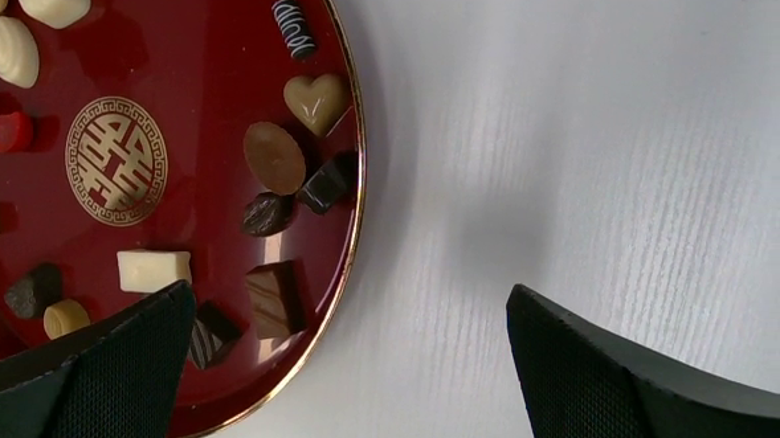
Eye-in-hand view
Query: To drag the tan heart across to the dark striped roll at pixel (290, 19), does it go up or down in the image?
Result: Up.
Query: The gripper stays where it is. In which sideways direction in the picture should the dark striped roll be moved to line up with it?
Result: Right.
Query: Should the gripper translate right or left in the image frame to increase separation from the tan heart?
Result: Right.
